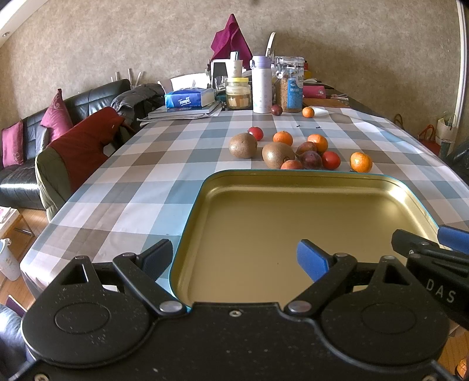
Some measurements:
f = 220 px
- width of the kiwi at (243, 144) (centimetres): 5.4
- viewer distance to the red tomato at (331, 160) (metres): 0.361
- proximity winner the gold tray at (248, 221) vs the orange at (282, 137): gold tray
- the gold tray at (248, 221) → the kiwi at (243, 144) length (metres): 0.173
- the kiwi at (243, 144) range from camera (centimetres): 39.8
